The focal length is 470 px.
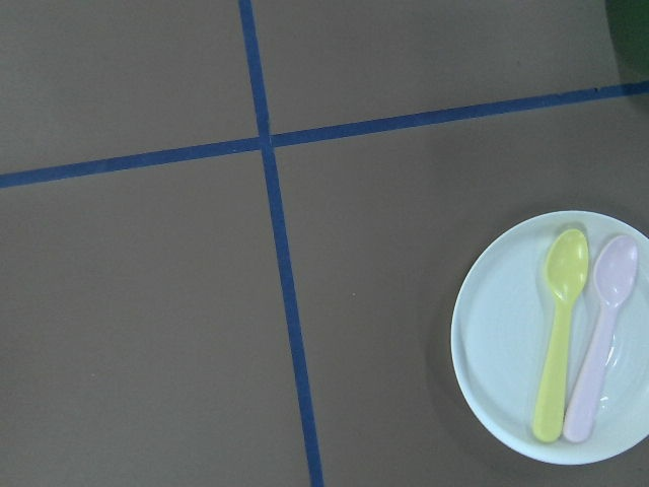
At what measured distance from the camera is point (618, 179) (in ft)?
1.228

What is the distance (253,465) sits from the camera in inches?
13.99

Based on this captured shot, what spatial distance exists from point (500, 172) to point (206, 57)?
0.244 m

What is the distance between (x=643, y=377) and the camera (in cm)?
37.0

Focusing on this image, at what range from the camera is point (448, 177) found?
36.7cm

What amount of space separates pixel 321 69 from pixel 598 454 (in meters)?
0.365

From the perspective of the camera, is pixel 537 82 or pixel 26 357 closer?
pixel 26 357

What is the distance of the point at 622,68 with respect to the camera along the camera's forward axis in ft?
1.228

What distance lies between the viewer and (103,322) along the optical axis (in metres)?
0.351

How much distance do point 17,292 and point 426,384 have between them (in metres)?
0.315

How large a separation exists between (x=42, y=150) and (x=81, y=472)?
241 mm

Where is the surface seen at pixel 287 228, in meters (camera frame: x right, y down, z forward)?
(-0.028, -0.013, 0.359)

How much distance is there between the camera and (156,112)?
35.5 centimetres

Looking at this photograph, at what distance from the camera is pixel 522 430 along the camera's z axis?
14.20 inches

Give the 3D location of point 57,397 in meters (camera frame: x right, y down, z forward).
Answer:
(-0.199, 0.113, 0.349)

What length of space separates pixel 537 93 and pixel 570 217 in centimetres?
10.1

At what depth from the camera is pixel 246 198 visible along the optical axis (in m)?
0.358

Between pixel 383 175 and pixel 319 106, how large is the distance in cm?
7.2

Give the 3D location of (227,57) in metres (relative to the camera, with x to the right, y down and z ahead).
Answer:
(-0.074, -0.143, 0.358)
